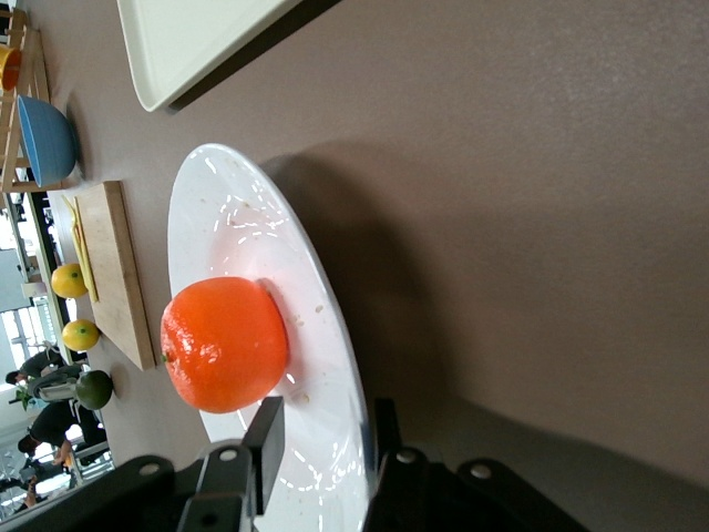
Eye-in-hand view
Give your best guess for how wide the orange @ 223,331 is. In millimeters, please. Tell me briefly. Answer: The real-world width of the orange @ 223,331 is close to 54 millimeters.
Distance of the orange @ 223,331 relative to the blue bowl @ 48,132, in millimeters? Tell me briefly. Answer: The actual distance between the blue bowl @ 48,132 and the orange @ 223,331 is close to 612 millimeters.
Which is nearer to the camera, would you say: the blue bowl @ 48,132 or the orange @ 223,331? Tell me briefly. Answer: Of the blue bowl @ 48,132 and the orange @ 223,331, the camera is closer to the orange.
